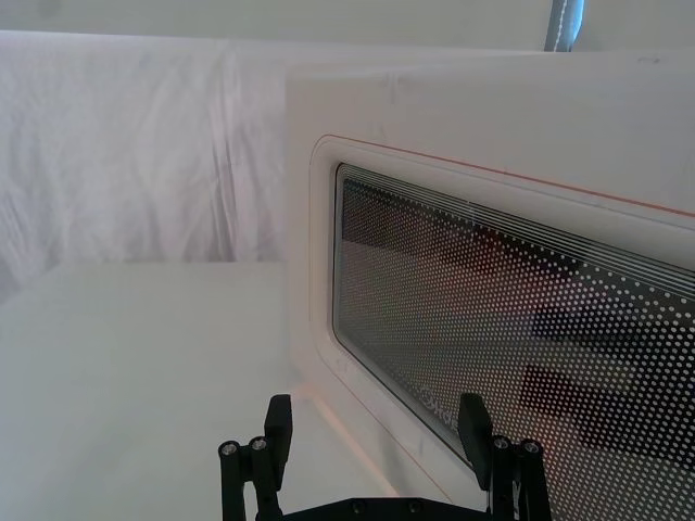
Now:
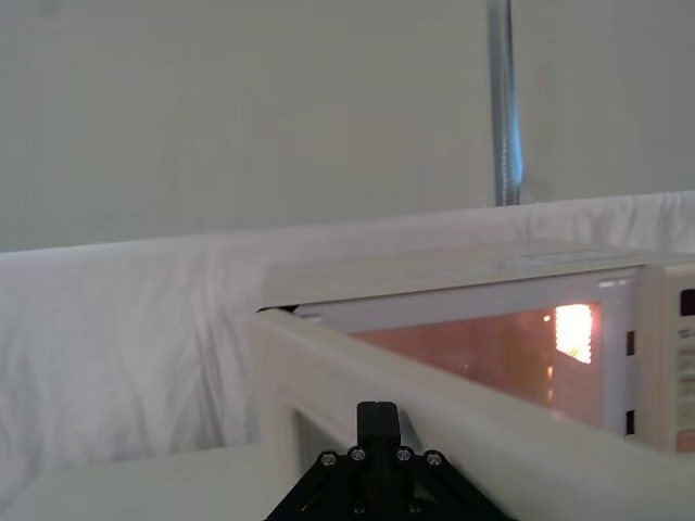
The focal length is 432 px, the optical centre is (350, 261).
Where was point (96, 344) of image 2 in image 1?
[108, 146]
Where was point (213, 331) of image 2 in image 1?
[230, 148]
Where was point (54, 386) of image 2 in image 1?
[68, 185]
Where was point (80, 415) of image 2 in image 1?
[95, 217]
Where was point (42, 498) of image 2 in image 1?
[64, 280]
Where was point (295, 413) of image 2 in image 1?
[337, 167]
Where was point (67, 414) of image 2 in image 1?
[82, 214]
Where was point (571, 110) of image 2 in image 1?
out of view
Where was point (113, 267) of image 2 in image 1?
[126, 62]
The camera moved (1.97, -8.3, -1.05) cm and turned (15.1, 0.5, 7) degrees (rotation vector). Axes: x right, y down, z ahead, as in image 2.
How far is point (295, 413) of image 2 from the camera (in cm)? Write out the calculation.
Match in image 1: (337, 167)
Lens distortion: small
Without the rotation = (337, 167) rotated by (-15.1, -0.5, -7) degrees = (329, 284)
Shift in y = 284 - 413 = -129 px
Pixels from centre = 284 - 261 = 23 px
Depth = (focal length * move down - pixels from centre * move ahead) / shift = (432 * (-8.3) - 23 * (-1.05)) / (-129) = (-3585.6 - (-24.15)) / (-129) = -3561.45 / (-129) = 27.6 cm
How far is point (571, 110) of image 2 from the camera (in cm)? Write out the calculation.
Match in image 1: out of view, so can't triangulate
Estimated depth: about 97.3 cm
